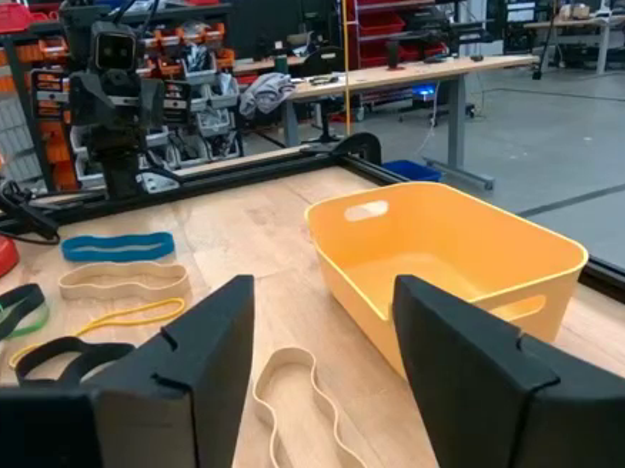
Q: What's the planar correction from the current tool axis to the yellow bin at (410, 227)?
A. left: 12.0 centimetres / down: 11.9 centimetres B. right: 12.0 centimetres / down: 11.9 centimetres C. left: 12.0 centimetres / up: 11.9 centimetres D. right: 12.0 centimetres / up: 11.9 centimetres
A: B
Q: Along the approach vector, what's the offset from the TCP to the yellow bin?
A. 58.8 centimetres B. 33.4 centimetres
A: B
